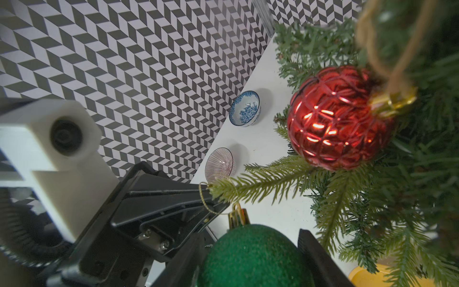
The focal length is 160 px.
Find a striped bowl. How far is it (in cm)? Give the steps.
Position in the image: (220, 164)
Edge pixels: (204, 169), (233, 159)
Apparent size = sqrt((233 - 204)^2 + (169 - 159)^2) = 31 px
Actual size: about 11.2 cm
Depth = focal length * actual size / apparent size = 160 * 11.2 / 31 = 57.8 cm
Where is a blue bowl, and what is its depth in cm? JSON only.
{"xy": [244, 109], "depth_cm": 61.4}
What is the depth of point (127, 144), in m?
0.529
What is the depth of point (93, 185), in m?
0.121
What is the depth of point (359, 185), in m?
0.108
